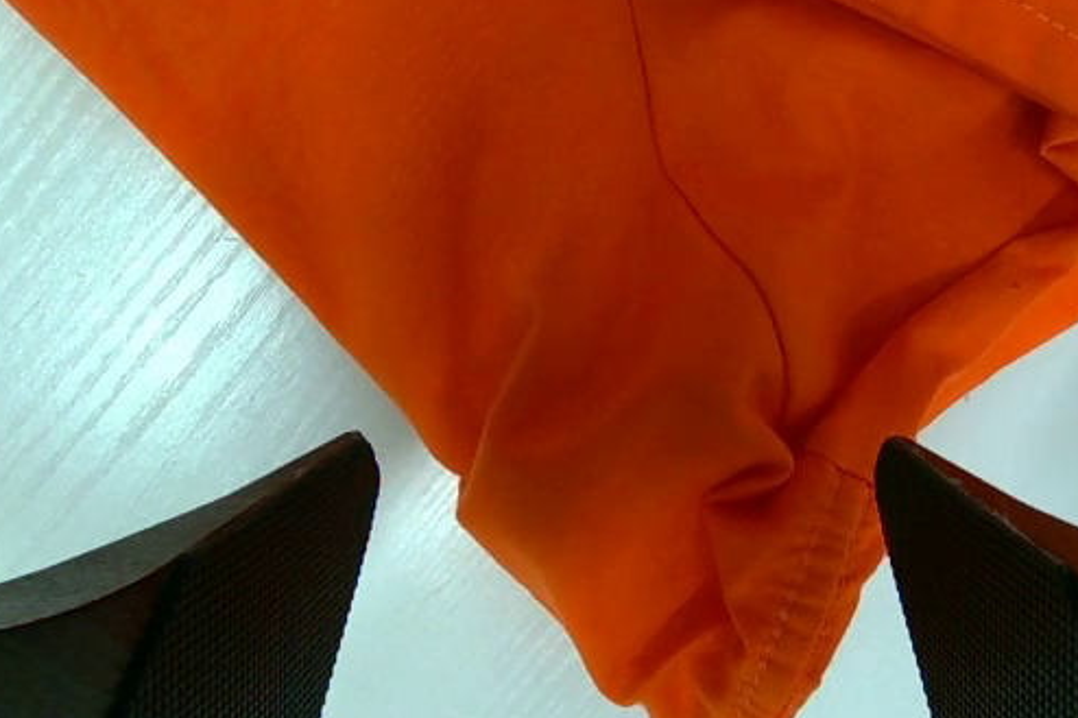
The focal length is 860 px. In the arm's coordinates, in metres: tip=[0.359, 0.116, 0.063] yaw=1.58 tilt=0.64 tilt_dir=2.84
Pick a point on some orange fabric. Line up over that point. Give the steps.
Orange fabric: at (679, 153)
Spot straight below the gripper: (598, 419)
Offset right in the image ≈ 0.017 m
Offset up in the image ≈ 0.051 m
Image right, in the arm's axes = (cos(yaw), sin(yaw)) = (cos(1.58), sin(1.58)) = (-0.009, 1.000)
Image up, in the arm's axes = (-sin(yaw), cos(yaw)) = (-1.000, -0.009)
Move = offset right × image right + offset up × image up = 0.017 × (-0.009, 1.000) + 0.051 × (-1.000, -0.009) = (-0.051, 0.017) m
Target = tip + move = (0.359, 0.116) + (-0.051, 0.017) = (0.308, 0.133) m
Distance to move = √((-0.051)² + 0.017²) = 0.054 m
Lined up before moving (within 0.02 m)? 0.054 ≥ 0.02, so no
